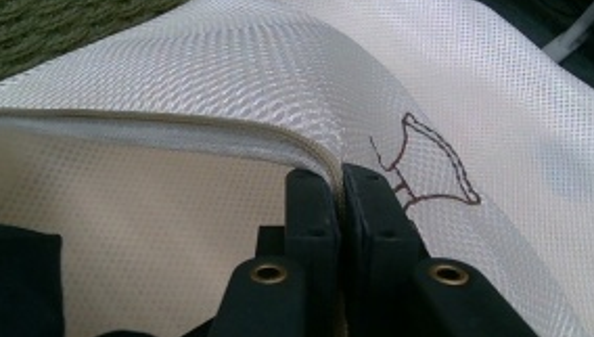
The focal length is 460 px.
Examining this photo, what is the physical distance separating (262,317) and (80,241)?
0.192 meters

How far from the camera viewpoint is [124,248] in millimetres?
228

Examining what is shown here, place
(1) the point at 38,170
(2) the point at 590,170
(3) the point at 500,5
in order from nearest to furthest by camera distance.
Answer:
(1) the point at 38,170, (2) the point at 590,170, (3) the point at 500,5

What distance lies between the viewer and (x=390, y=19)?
357 millimetres

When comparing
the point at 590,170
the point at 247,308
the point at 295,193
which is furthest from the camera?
the point at 590,170

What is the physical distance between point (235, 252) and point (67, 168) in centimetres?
9.6

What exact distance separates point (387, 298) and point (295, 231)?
2.0 cm

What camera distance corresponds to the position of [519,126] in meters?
0.326

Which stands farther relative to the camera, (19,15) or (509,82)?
(509,82)

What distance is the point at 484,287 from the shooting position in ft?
0.228

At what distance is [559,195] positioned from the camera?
11.91 inches

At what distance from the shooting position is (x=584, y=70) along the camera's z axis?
149.6 cm

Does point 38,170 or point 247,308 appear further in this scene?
point 38,170

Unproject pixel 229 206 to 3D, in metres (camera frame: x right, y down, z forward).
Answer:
(-0.037, 0.021, 0.248)

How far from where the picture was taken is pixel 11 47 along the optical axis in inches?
9.31

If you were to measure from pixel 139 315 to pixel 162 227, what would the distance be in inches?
1.81

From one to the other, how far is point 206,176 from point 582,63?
1635 millimetres

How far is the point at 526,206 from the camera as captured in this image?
294mm

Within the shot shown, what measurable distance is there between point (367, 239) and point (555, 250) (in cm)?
25.2

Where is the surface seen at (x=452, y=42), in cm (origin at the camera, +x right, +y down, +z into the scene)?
(11.9, -9.5, 35.0)

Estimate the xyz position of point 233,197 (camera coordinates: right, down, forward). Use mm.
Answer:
(-35, 16, 251)

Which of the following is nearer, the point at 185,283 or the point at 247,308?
the point at 247,308

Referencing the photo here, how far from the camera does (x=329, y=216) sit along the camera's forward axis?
8.9cm
